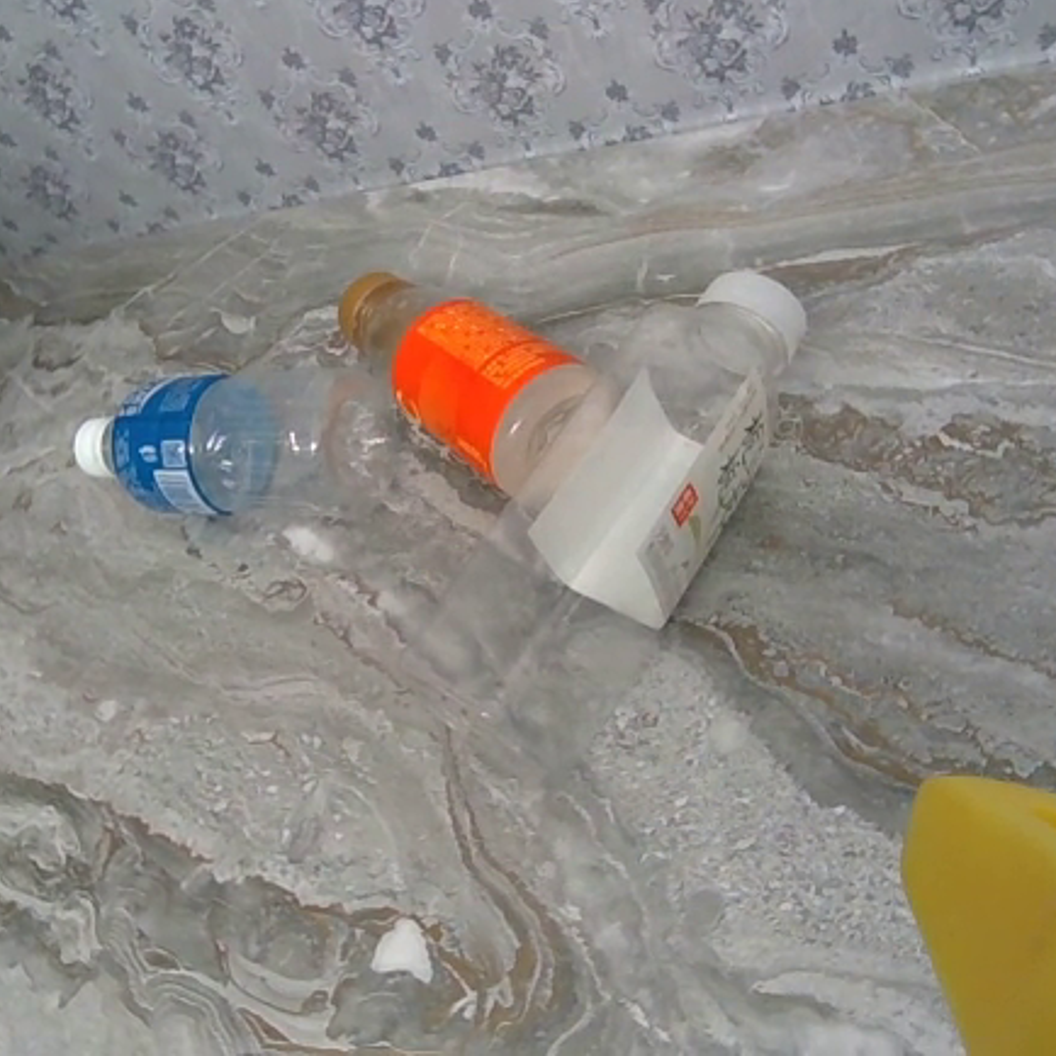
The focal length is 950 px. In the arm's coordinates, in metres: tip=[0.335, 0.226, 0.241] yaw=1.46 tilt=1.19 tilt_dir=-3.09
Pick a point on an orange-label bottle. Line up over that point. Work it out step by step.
Orange-label bottle: pixel (465, 361)
Going straight down, the gripper lands: below the image
Error right in the image ≈ -0.047 m
Error up in the image ≈ 0.241 m
Image right, in the arm's axes = (cos(yaw), sin(yaw)) = (cos(1.46), sin(1.46)) = (0.111, 0.994)
Image up, in the arm's axes = (-sin(yaw), cos(yaw)) = (-0.994, 0.111)
Move = error right × image right + error up × image up = -0.047 × (0.111, 0.994) + 0.241 × (-0.994, 0.111) = (-0.245, -0.020) m
New position = tip + move = (0.335, 0.226) + (-0.245, -0.020) = (0.090, 0.206) m
Distance to move = √((-0.245)² + (-0.020)²) = 0.246 m
Lined up before moving (within 0.02 m)? 0.246 ≥ 0.02, so no
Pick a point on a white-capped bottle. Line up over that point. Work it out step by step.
White-capped bottle: pixel (217, 446)
Going straight down, the gripper lands: below the image
Error right in the image ≈ -0.160 m
Error up in the image ≈ 0.240 m
Image right, in the arm's axes = (cos(yaw), sin(yaw)) = (cos(1.46), sin(1.46)) = (0.111, 0.994)
Image up, in the arm's axes = (-sin(yaw), cos(yaw)) = (-0.994, 0.111)
Move = error right × image right + error up × image up = -0.160 × (0.111, 0.994) + 0.240 × (-0.994, 0.111) = (-0.256, -0.132) m
New position = tip + move = (0.335, 0.226) + (-0.256, -0.132) = (0.079, 0.094) m
Distance to move = √((-0.256)² + (-0.132)²) = 0.288 m
Lined up before moving (within 0.02 m)? 0.288 ≥ 0.02, so no
